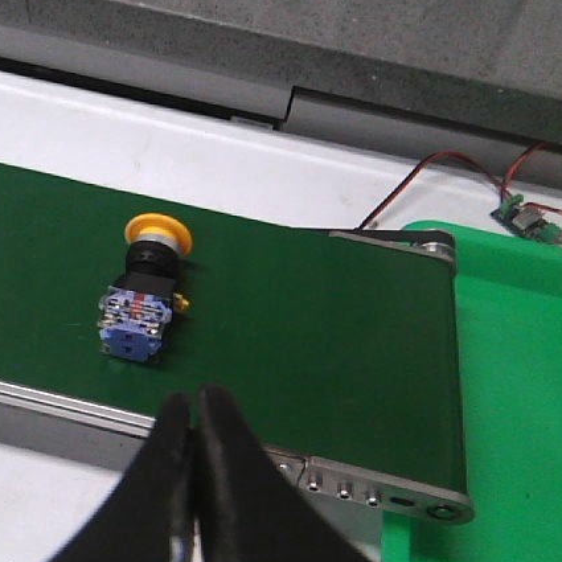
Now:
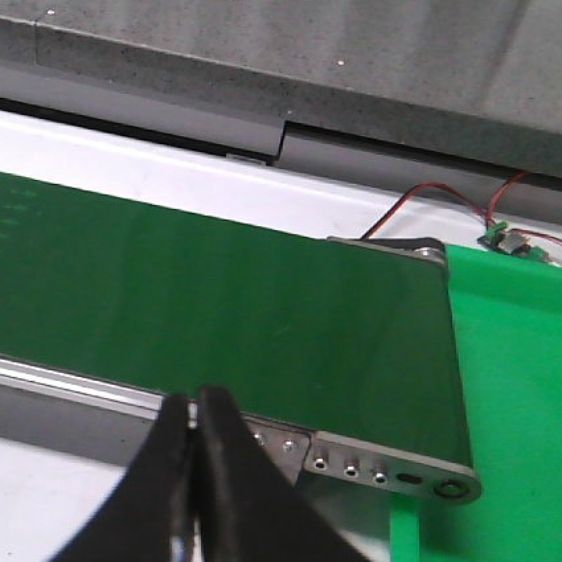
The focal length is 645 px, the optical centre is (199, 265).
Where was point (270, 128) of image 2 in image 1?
[277, 91]
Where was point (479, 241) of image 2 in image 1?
[492, 215]
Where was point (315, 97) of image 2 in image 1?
[325, 62]
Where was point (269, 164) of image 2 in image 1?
[276, 128]
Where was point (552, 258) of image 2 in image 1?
out of view
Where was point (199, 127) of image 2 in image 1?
[202, 89]
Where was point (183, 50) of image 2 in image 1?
[183, 10]
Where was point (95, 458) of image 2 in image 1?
[95, 463]
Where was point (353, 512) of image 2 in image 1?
[347, 517]
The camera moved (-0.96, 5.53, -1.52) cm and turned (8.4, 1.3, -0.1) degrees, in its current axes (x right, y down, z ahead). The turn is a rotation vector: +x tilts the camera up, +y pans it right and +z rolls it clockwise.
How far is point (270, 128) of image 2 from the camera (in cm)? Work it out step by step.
Match in image 1: (277, 91)
Lens distortion: small
With the camera's turn undone = (277, 91) rotated by (-8.4, -1.3, 0.1) degrees = (260, 190)
Disparity in y = 190 - 128 = 62 px
Pixels from centre = 190 - 265 = -75 px
Depth = (focal length * move down - pixels from centre * move ahead) / disparity = (645 * 5.53 - (-75) * (-1.52)) / 62 = (3566.85 - 114) / 62 = 3452.85 / 62 = 55.7 cm
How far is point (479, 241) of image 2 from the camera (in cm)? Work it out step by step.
Match in image 1: (492, 215)
Lens distortion: small
With the camera's turn undone = (492, 215) rotated by (-8.4, -1.3, 0.1) degrees = (474, 310)
Disparity in y = 310 - 241 = 69 px
Pixels from centre = 310 - 265 = 45 px
Depth = (focal length * move down - pixels from centre * move ahead) / disparity = (645 * 5.53 - 45 * (-1.52)) / 69 = (3566.85 - (-68.4)) / 69 = 3635.25 / 69 = 52.7 cm
